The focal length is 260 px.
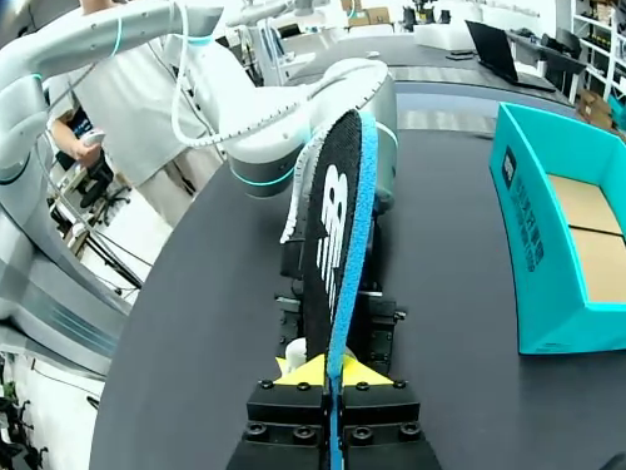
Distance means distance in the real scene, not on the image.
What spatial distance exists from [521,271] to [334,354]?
0.300m

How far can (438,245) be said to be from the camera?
0.343 m

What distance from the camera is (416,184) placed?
1.416ft

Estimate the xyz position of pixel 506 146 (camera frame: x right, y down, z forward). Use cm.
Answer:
(29.5, -14.8, 31.3)

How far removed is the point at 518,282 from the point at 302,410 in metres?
0.323

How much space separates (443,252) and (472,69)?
1.053m

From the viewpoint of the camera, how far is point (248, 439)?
5.9cm

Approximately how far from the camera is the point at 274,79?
1736 mm

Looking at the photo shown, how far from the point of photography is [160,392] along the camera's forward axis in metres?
0.304

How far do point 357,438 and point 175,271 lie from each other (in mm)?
490

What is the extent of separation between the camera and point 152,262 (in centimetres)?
180.3

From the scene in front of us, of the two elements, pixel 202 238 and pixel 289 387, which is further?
pixel 202 238

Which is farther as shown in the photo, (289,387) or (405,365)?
(405,365)

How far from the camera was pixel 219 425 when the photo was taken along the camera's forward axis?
10.14 inches

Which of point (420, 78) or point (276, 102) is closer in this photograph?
point (276, 102)

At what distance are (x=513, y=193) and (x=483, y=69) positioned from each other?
1.000 metres

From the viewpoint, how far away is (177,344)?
35.4 cm

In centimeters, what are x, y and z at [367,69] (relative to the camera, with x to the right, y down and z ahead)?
(5.3, -17.8, 23.7)

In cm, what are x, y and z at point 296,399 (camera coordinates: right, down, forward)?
(-0.6, 5.2, 7.2)

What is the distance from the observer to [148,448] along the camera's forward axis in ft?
0.799

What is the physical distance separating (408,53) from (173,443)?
170.2 cm

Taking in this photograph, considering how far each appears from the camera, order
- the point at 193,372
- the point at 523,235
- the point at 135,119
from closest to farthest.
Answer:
the point at 523,235 → the point at 193,372 → the point at 135,119

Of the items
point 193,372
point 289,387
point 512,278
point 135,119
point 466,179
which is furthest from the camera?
point 135,119
